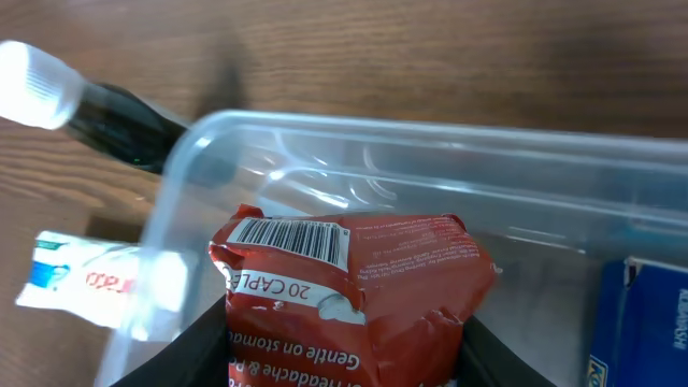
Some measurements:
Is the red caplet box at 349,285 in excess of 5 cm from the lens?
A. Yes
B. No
A. Yes
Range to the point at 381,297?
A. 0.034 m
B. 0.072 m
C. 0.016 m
B. 0.072 m
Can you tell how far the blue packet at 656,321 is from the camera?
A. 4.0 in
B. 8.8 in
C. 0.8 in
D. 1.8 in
A. 4.0 in
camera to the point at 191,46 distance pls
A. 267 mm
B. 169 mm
A. 267 mm
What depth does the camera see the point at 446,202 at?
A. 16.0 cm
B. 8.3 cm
A. 16.0 cm
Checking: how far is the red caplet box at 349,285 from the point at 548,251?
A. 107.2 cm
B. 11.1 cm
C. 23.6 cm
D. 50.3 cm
B. 11.1 cm
